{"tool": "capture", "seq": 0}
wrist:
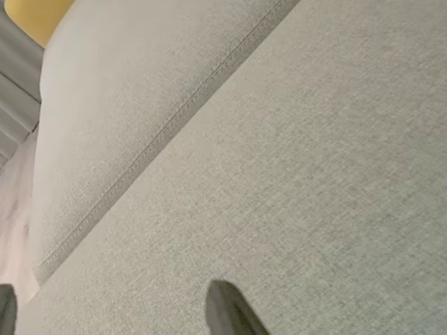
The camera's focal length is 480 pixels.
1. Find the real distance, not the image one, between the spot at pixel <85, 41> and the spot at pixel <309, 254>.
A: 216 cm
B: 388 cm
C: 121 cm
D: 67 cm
C
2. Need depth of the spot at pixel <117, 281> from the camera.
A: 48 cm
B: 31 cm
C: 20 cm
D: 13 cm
B
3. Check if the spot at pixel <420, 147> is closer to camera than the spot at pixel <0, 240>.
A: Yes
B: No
A
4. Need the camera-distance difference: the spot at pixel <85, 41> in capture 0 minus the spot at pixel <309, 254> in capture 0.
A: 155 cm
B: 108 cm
B
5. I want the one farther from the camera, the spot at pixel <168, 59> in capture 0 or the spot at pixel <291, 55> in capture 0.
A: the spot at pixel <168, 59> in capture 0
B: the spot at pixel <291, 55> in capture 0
A
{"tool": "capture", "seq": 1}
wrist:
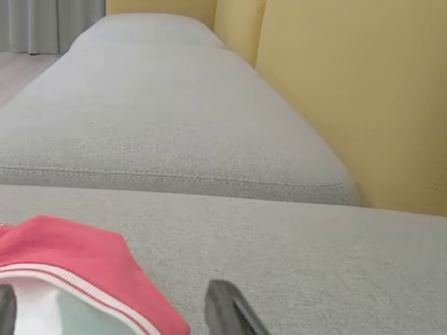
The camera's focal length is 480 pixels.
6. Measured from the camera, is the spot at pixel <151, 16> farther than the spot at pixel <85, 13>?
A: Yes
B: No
B
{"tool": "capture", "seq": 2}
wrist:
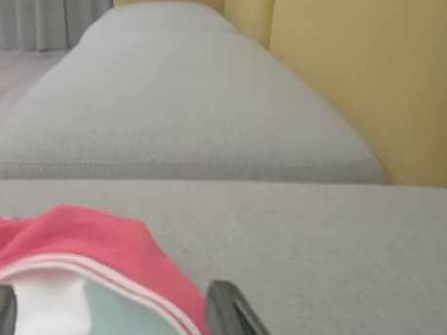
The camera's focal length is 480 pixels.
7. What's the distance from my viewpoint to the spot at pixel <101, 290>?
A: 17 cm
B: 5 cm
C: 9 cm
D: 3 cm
A
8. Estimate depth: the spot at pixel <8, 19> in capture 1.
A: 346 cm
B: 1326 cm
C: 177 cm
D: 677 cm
A
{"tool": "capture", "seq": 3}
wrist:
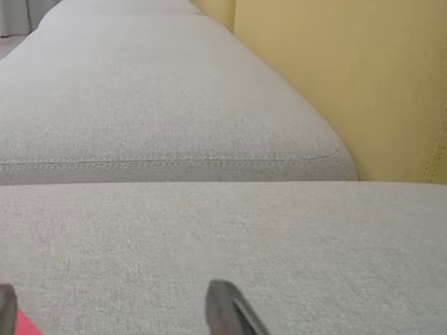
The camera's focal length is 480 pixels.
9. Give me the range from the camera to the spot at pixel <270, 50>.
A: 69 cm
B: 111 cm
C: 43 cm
B
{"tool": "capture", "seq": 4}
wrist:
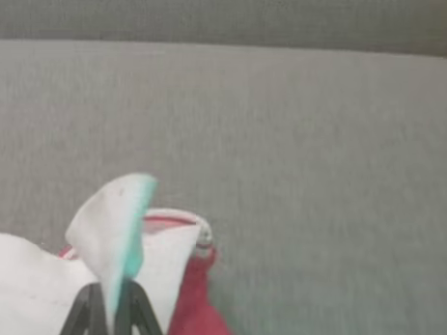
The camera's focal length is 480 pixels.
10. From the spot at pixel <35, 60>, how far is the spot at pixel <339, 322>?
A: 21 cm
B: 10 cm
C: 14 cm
A
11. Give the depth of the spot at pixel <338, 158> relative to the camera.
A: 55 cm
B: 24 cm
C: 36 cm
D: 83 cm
B
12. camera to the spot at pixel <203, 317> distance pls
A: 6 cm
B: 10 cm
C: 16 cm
C
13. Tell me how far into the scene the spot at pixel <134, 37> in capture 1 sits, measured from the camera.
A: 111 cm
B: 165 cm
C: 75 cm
B
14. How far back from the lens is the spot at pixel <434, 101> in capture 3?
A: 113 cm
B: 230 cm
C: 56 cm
C
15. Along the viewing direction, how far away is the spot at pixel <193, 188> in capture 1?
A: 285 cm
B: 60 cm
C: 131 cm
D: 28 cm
B
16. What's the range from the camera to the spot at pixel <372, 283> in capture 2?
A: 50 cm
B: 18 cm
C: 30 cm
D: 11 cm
C
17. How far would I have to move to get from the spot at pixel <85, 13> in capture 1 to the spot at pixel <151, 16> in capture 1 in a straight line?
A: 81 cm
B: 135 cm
B
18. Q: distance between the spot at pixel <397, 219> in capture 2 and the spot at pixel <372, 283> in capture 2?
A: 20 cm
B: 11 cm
B
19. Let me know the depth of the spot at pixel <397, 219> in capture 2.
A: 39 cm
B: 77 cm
A
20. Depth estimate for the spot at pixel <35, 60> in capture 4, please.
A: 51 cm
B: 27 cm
B
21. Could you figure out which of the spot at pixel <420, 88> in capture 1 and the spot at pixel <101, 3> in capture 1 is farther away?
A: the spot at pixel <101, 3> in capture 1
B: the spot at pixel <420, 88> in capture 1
A
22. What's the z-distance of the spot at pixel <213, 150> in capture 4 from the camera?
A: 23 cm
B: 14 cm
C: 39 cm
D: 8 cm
A
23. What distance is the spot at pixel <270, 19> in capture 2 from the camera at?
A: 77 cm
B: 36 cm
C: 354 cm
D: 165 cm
D
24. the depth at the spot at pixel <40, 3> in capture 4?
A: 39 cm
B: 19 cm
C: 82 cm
A
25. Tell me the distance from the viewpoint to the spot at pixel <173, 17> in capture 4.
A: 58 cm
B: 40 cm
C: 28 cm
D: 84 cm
B
